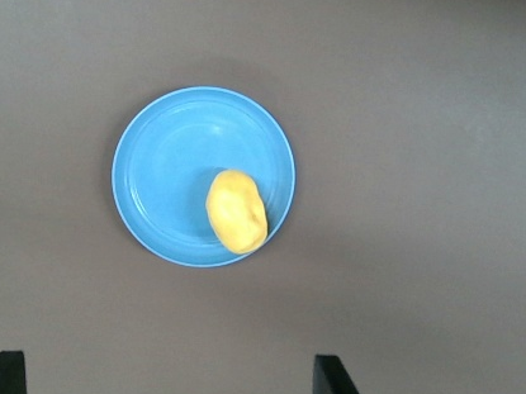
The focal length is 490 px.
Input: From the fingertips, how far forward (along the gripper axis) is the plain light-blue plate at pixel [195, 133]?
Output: 38.9 centimeters
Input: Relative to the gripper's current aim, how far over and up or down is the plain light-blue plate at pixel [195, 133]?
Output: right 0.3 centimeters / up 7.4 centimeters
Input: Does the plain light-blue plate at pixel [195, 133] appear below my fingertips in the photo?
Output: no
